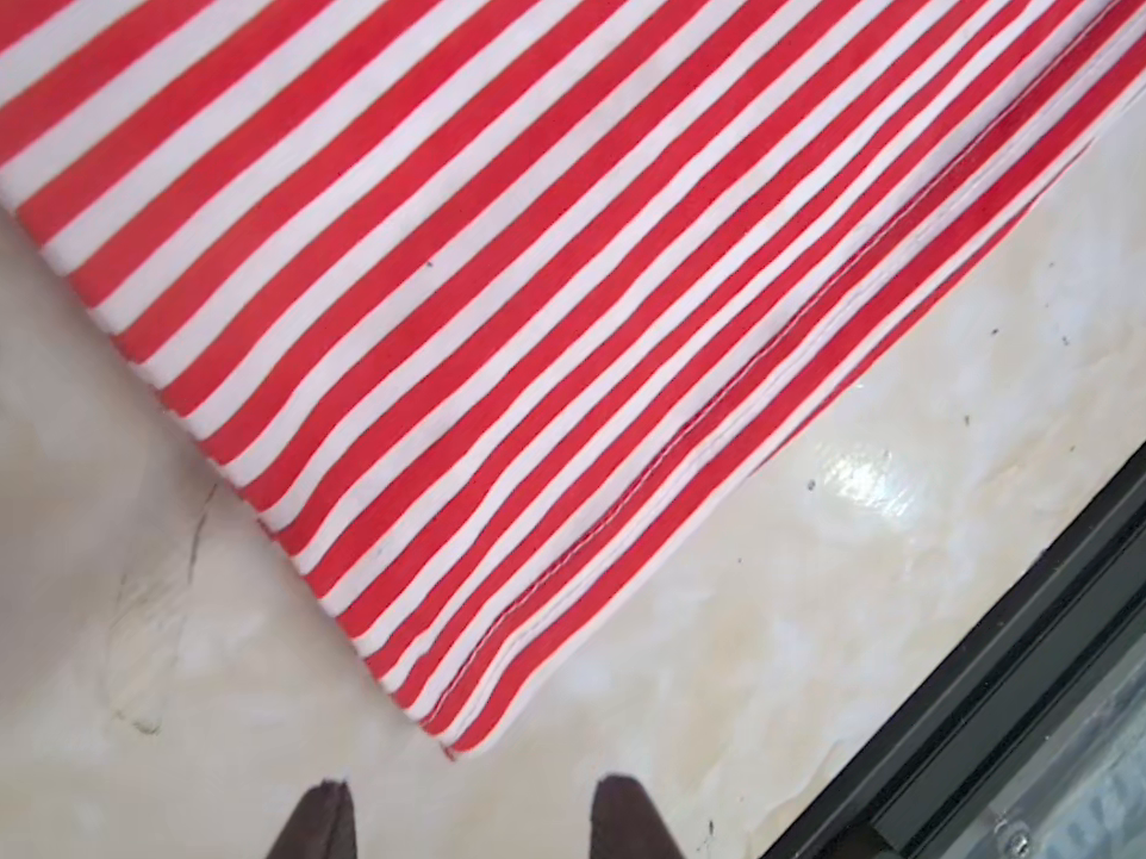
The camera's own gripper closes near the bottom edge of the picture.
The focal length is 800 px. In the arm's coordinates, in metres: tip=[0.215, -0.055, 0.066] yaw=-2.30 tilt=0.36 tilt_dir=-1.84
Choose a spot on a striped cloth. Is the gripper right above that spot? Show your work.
Striped cloth: pixel (504, 62)
Going straight down, the gripper lands at: (351, 596)
Error right in the picture ≈ 0.028 m
Error up in the picture ≈ 0.086 m
Picture right, in the arm's axes = (cos(yaw), sin(yaw)) = (cos(-2.30), sin(-2.30)) = (-0.666, -0.746)
Picture up, in the arm's axes = (-sin(yaw), cos(yaw)) = (0.746, -0.666)
Move = error right × picture right + error up × picture up = 0.028 × (-0.666, -0.746) + 0.086 × (0.746, -0.666) = (0.046, -0.078) m
Goal = tip + move = (0.215, -0.055) + (0.046, -0.078) = (0.261, -0.133) m
Distance to move = √(0.046² + (-0.078)²) = 0.091 m
Lined up (within 0.02 m)? 0.091 ≥ 0.02, so no
